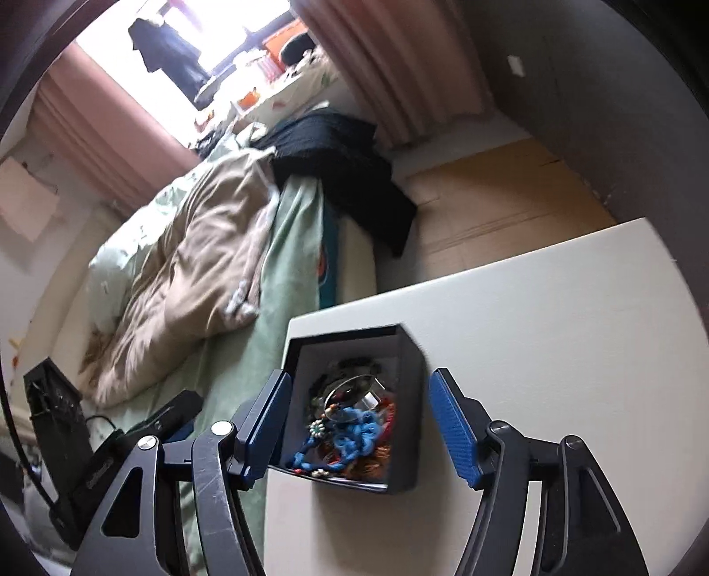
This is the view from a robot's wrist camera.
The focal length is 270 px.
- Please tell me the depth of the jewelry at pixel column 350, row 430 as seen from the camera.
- Close to 0.184m.
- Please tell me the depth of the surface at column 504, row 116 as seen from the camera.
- Close to 1.034m.
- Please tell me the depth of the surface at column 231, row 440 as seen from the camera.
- Close to 0.070m.
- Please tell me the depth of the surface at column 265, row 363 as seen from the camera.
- Close to 0.328m.
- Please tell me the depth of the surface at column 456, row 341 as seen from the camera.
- Close to 0.217m.
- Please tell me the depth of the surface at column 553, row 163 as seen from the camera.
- Close to 0.755m.
